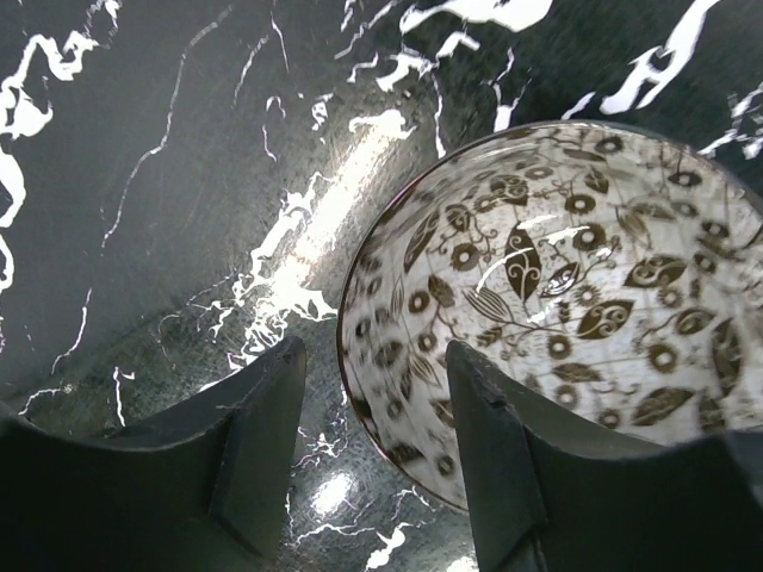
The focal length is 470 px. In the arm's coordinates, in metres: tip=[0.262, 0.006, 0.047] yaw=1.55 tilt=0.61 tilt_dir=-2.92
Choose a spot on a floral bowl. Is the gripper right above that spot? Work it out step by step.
Floral bowl: pixel (589, 253)
Spot straight below the gripper: (386, 330)
Offset right in the picture ≈ 0.068 m
Offset up in the picture ≈ 0.029 m
Picture right, in the arm's axes = (cos(yaw), sin(yaw)) = (cos(1.55), sin(1.55)) = (0.021, 1.000)
Picture up, in the arm's axes = (-sin(yaw), cos(yaw)) = (-1.000, 0.021)
Move = offset right × picture right + offset up × picture up = 0.068 × (0.021, 1.000) + 0.029 × (-1.000, 0.021) = (-0.028, 0.069) m
Target = tip + move = (0.262, 0.006) + (-0.028, 0.069) = (0.234, 0.075) m
Length of the move = √((-0.028)² + 0.069²) = 0.074 m
Lined up (within 0.02 m)? 0.074 ≥ 0.02, so no
